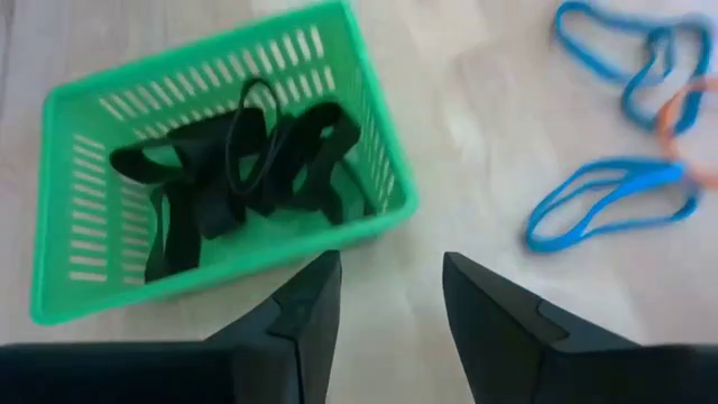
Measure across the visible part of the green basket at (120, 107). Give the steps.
Physical size: about 15.0 cm
Edge pixels: (38, 216), (386, 106)
Size in pixels = sqrt((386 - 38)^2 + (216 - 106)^2) = 365 px
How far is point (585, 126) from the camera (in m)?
0.19
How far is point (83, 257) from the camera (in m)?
0.16
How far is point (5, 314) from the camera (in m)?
0.20
